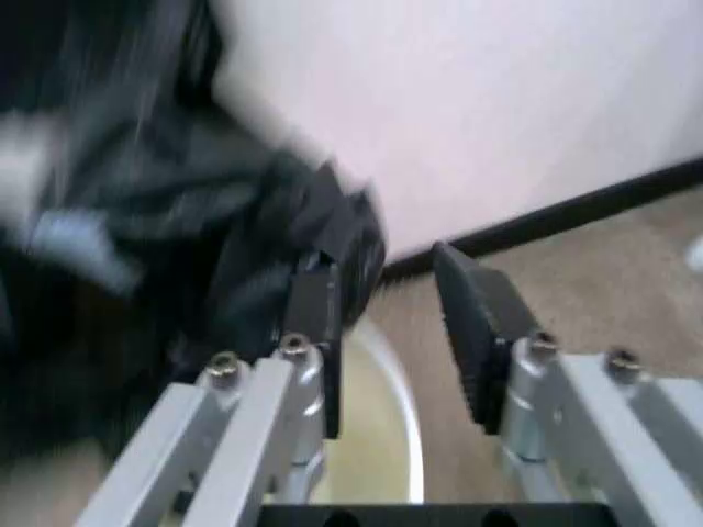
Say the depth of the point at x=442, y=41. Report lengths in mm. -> It's roughly 482mm from the lens.
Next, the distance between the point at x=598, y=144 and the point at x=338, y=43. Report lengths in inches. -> About 18in apart.
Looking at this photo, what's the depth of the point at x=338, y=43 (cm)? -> The point at x=338, y=43 sits about 47cm away.
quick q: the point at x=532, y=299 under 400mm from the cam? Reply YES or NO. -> NO
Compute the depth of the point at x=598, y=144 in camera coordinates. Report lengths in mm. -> Maybe 584mm.
